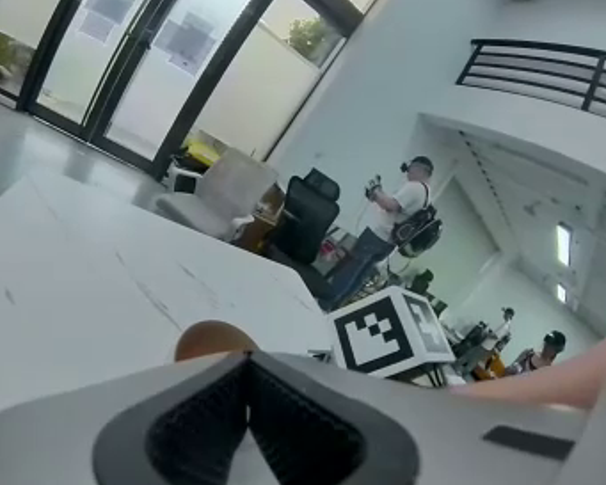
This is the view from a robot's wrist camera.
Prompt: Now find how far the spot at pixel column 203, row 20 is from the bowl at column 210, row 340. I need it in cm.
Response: 284.7 cm

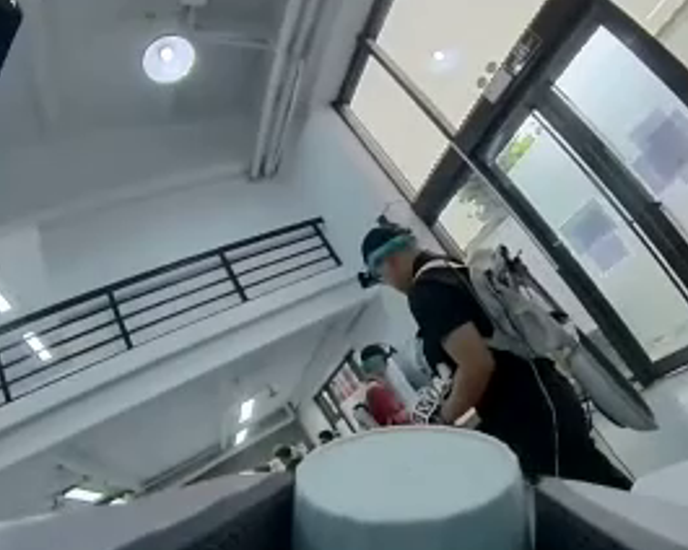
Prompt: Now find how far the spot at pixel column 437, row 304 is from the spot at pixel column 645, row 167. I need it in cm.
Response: 221.2 cm

